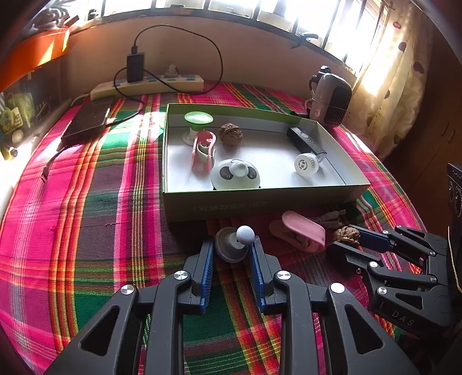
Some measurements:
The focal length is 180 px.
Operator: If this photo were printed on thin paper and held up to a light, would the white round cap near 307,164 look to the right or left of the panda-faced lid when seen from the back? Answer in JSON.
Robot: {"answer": "left"}
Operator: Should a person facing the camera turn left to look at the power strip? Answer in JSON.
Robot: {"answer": "no"}
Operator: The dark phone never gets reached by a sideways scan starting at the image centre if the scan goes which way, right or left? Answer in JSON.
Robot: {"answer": "right"}
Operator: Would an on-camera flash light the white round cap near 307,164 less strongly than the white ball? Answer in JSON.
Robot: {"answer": "yes"}
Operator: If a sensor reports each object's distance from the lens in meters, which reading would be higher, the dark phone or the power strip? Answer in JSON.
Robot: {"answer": "the power strip"}
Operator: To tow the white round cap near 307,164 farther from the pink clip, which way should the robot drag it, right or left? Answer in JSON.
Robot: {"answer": "right"}
